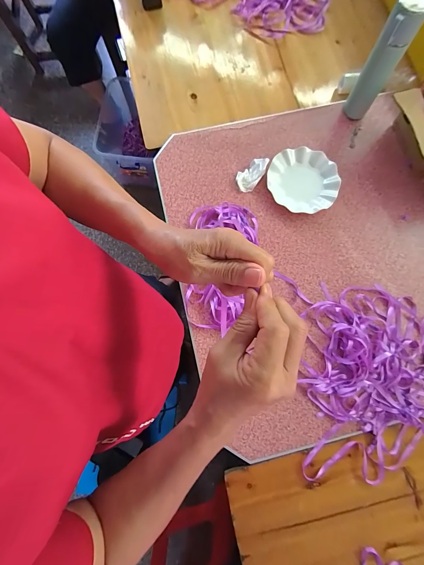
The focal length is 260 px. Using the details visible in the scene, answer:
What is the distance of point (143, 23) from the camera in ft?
2.932

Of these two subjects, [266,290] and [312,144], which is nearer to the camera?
[266,290]

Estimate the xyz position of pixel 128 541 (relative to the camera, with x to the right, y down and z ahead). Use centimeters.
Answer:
(-8.1, 25.6, 24.5)

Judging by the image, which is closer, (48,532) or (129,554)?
(48,532)

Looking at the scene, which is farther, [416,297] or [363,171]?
[363,171]

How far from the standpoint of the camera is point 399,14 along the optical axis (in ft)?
1.667

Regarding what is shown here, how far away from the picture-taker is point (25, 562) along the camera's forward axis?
14.3cm

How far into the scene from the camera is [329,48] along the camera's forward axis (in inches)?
32.66

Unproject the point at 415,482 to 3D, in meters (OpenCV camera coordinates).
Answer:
(0.442, 0.434, 0.518)

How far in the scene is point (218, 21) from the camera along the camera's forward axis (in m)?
0.879

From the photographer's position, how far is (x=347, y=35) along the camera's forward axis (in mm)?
834

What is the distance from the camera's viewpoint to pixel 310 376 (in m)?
0.575

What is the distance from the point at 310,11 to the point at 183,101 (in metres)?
0.516

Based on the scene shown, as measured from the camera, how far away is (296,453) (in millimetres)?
547

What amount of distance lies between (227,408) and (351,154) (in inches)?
30.20

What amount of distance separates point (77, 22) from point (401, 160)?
1.569 meters

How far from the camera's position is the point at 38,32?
175.6cm

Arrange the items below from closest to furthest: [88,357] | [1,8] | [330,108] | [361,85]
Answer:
[88,357] < [361,85] < [330,108] < [1,8]

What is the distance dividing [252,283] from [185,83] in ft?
2.849

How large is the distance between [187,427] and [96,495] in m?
0.159

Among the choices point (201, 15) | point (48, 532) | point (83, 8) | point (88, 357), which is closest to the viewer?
point (48, 532)

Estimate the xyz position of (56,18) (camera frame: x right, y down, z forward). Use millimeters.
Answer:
(-726, -1230, 1313)

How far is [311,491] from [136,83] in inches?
46.71
